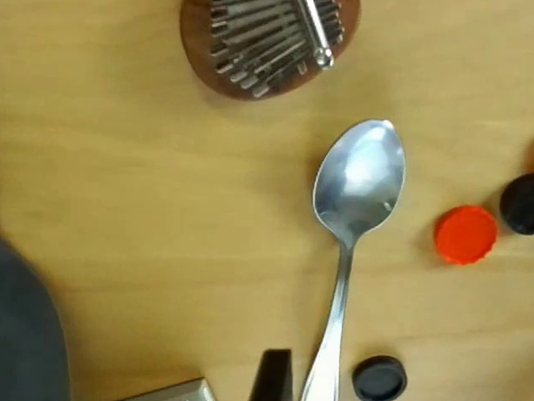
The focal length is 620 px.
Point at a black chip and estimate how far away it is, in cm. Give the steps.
Pixel: (380, 381)
Opposite edges: (353, 388), (405, 371)
Span in the image = √((405 − 353)² + (388 − 371)²) = 55 px
Physical span ≈ 3.2 cm
Distance = focal length × physical span ÷ span in the image = 620 × 3.2 ÷ 55 = 36.1 cm
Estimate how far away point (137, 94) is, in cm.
25.8
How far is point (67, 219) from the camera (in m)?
0.282
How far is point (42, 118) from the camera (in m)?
0.257
